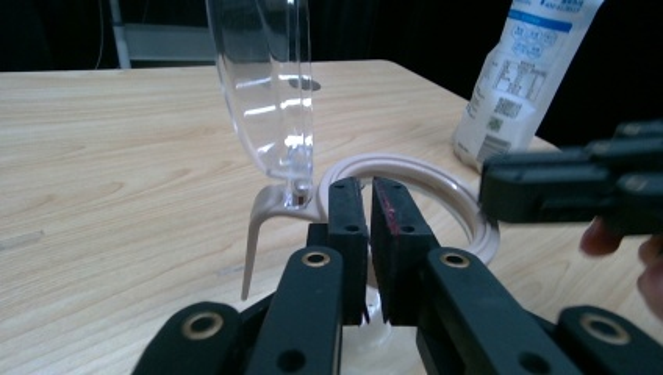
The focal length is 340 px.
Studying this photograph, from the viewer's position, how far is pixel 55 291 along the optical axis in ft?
0.598

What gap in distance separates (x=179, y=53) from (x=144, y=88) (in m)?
1.292

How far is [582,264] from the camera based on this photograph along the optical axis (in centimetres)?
27.7

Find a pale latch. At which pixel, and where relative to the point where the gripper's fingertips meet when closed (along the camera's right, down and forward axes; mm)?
[252,235], offset (-43, 13, 30)

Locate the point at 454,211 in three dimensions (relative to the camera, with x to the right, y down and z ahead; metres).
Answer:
(0.060, 0.012, 0.166)

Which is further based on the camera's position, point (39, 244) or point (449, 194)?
point (39, 244)

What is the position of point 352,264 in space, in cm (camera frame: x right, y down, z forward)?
(0.5, 1.8, 7.8)

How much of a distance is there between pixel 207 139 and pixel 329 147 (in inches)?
4.76

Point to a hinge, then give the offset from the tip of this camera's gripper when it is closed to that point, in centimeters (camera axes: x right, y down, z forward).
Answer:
(294, 188), offset (-2.2, -0.7, 0.3)

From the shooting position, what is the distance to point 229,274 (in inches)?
8.31

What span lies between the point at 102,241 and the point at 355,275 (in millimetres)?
203

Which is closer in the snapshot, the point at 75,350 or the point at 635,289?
the point at 75,350

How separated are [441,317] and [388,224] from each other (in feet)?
0.089

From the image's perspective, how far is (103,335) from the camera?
169 mm

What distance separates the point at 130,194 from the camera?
0.250 metres

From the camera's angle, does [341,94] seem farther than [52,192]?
Yes

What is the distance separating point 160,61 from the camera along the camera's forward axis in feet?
4.835

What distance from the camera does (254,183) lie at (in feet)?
0.939

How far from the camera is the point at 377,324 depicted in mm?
202
